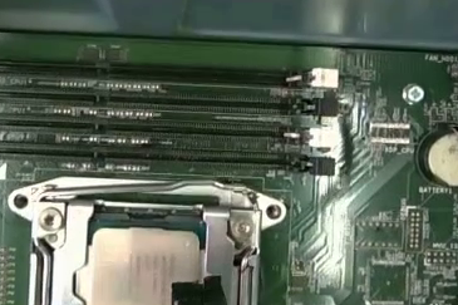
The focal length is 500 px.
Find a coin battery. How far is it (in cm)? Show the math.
Position in the image: (451, 156)
Edges: (452, 131), (452, 186)
Size in the image = 186 - 131 = 55 px
Actual size: about 2.0 cm
Depth = focal length * actual size / size in the image = 500 * 2.0 / 55 = 18.2 cm
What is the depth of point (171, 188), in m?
0.183
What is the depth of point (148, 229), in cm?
17.8
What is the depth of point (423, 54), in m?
0.190
